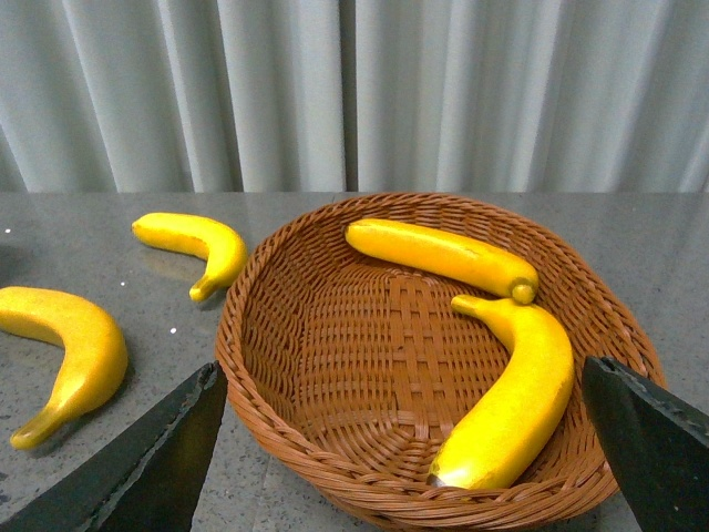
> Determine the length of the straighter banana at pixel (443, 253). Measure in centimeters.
Estimated 17.5cm.
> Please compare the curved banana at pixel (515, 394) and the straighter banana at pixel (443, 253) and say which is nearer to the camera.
The curved banana, I think.
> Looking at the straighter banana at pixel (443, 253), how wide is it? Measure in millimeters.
The straighter banana at pixel (443, 253): about 38mm.
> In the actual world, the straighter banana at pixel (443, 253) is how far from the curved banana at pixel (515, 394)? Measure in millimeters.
Looks like 166mm.
